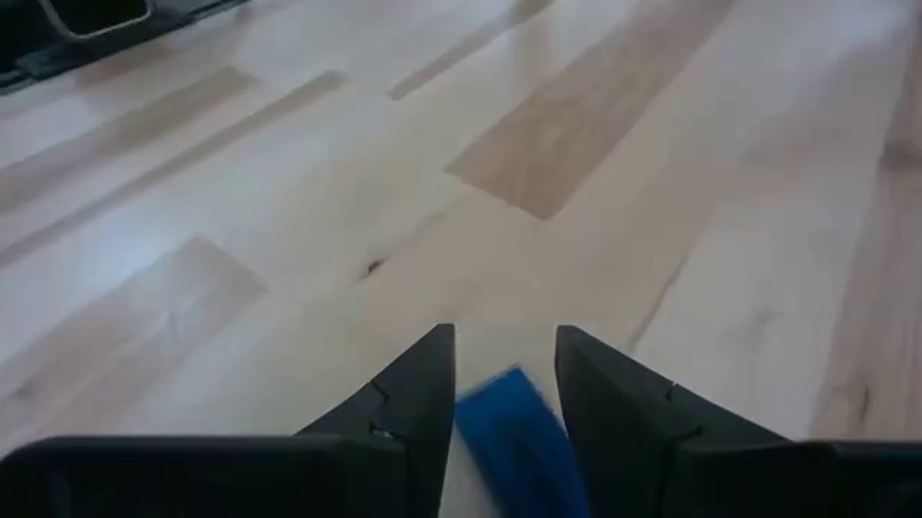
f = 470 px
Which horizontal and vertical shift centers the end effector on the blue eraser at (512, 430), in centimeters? 0.1 cm to the right and 2.0 cm down, then it's aligned.
